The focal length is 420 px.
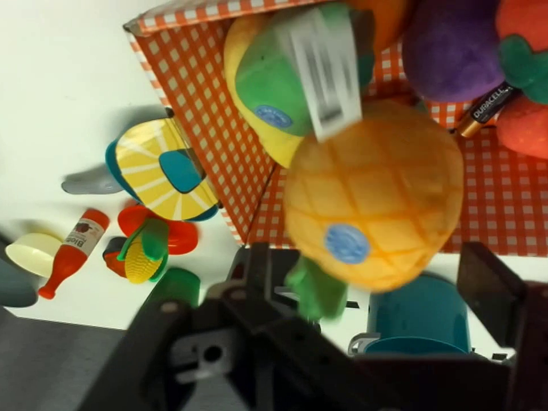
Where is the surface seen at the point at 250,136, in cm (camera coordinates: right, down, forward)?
(-1.7, -5.1, 31.1)

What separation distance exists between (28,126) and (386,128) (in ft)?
1.289

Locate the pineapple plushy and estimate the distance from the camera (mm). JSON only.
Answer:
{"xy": [373, 197], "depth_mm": 180}

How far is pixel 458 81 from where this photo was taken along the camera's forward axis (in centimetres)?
21.5

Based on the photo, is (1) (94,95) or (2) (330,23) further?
(1) (94,95)

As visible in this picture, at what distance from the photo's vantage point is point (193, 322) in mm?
115

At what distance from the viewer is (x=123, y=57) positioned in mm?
343

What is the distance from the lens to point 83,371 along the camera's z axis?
3.899 feet

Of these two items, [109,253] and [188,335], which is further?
[109,253]

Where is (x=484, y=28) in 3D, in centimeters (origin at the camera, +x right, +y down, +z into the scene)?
(9.8, -8.2, 19.3)

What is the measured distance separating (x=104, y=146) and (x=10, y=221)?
269 mm

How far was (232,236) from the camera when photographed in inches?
19.85

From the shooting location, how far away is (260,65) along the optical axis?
21.1 cm

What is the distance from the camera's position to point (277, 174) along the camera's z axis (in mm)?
349

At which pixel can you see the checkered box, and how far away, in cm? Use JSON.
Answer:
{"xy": [202, 86], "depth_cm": 25.5}

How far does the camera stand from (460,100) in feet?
0.743

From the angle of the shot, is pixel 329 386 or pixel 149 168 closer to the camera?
pixel 329 386

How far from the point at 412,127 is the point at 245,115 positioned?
4.91 inches

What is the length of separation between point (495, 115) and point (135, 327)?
282 mm
